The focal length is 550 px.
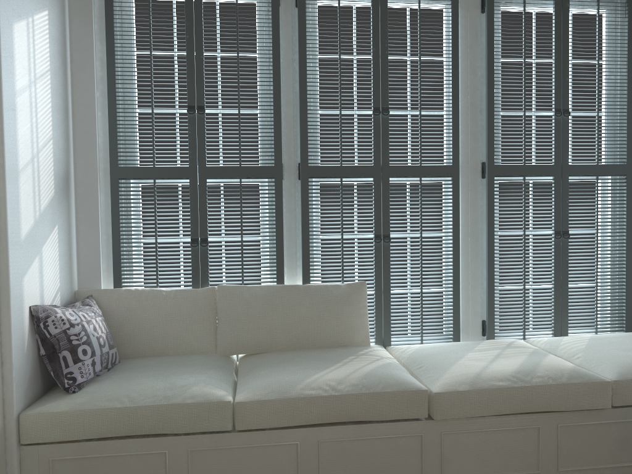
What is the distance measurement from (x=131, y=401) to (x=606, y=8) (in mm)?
3195

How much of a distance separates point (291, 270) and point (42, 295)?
1197 mm

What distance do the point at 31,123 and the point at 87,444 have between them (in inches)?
50.0

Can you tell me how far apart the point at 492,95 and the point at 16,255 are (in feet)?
7.92

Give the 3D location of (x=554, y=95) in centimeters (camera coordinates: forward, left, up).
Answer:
(301, -131, 78)

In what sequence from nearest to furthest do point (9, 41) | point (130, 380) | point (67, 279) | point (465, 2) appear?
point (9, 41)
point (130, 380)
point (67, 279)
point (465, 2)

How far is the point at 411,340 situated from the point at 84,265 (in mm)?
1747

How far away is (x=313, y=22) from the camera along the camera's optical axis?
2.90 metres

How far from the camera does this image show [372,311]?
294 cm

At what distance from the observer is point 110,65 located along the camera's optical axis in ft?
8.90

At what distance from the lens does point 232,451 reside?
2118 mm

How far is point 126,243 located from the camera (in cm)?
276

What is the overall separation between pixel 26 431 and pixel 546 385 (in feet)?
6.63

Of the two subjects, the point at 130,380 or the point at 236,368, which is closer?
the point at 130,380

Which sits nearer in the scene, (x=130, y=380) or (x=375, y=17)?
(x=130, y=380)

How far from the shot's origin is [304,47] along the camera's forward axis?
2828 mm

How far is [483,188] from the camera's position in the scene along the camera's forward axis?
3.04 metres

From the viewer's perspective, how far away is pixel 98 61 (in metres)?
2.76

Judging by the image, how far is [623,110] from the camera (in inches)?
123

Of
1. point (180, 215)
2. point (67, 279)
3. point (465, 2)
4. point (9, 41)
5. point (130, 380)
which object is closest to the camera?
point (9, 41)

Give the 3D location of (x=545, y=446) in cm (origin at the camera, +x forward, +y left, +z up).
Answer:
(228, -96, -87)

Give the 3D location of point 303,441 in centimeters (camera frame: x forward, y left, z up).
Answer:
(215, 5, -80)

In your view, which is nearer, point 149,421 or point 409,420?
point 149,421
